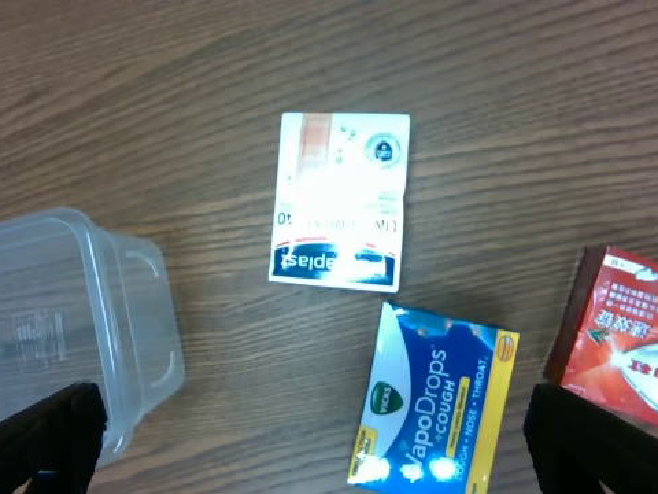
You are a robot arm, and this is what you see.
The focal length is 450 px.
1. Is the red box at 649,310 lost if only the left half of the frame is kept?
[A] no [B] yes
B
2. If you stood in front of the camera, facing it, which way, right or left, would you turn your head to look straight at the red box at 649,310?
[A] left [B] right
A
